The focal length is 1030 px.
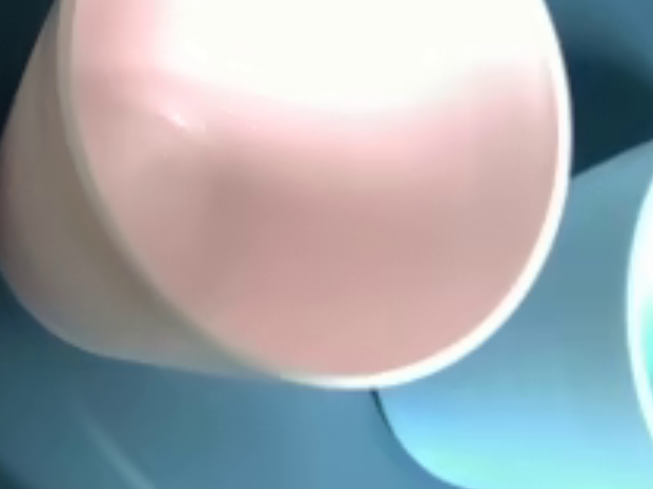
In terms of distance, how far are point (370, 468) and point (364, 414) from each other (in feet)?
0.035

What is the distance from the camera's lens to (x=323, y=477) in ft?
0.649

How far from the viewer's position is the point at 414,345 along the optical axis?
135mm

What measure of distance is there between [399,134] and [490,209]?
0.062 feet

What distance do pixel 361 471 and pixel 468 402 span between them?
0.029m

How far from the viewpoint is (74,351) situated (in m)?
0.169

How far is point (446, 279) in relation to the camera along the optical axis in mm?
143

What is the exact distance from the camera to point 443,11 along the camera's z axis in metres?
0.153

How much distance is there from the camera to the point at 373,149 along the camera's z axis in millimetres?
158

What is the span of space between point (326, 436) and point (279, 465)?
1.2cm

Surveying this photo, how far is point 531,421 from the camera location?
0.575 ft

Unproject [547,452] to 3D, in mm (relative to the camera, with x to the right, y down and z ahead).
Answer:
(36, 35, 175)

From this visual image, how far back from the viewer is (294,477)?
0.195 meters

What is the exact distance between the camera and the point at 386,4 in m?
0.155

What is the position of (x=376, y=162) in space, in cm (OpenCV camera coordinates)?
(0.7, -1.2, 15.7)

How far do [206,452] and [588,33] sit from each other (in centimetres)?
11.6

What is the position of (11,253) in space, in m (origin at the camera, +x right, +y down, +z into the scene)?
(-0.047, 0.001, 0.150)
